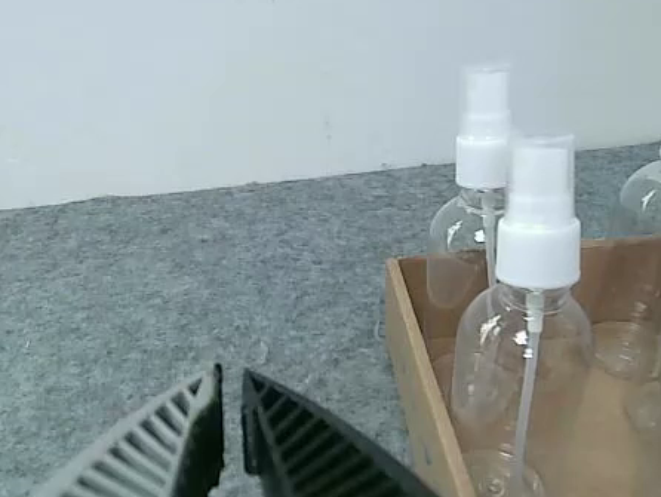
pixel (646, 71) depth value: 53.5 cm.
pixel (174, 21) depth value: 46.6 cm.
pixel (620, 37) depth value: 51.6 cm.
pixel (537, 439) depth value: 24.9 cm.
